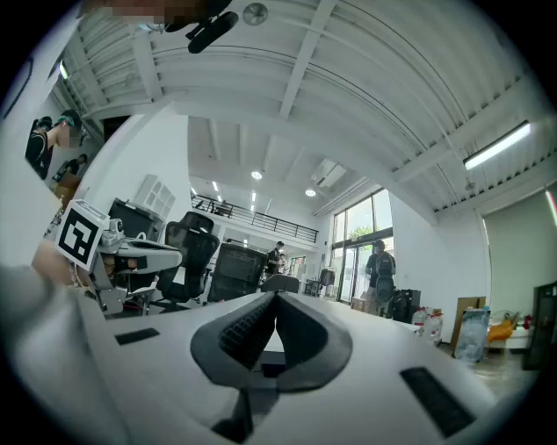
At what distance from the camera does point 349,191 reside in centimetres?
563.5

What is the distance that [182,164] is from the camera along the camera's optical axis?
2.951 meters

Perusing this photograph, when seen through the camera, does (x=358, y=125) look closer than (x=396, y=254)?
Yes

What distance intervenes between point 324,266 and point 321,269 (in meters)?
0.234

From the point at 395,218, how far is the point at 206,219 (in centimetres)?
482.7

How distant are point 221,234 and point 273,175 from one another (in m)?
4.440

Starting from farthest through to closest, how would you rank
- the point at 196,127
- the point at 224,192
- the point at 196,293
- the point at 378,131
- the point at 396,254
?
the point at 224,192 → the point at 196,127 → the point at 396,254 → the point at 378,131 → the point at 196,293

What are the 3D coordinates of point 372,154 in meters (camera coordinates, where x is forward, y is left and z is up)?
(1.612, -1.404, 1.013)

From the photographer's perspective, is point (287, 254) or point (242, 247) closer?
point (242, 247)

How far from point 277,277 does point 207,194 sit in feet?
26.052

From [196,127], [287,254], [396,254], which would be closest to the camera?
[396,254]

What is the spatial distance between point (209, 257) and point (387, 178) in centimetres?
260.6

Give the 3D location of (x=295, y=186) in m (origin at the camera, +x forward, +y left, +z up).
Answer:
(7.907, -1.046, 2.203)

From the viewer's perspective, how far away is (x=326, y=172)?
5.453 m

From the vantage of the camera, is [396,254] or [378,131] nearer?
[378,131]

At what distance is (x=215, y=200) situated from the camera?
23.807 feet

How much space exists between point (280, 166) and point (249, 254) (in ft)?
21.339

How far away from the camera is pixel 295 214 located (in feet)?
26.306

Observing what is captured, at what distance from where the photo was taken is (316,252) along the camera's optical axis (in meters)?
7.528

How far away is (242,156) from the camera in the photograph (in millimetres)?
6586

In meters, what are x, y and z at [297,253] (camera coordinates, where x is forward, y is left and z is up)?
(8.524, -1.243, -2.024)

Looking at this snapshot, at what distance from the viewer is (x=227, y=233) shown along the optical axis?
7.252 meters

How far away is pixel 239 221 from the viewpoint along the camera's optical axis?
6.833 metres
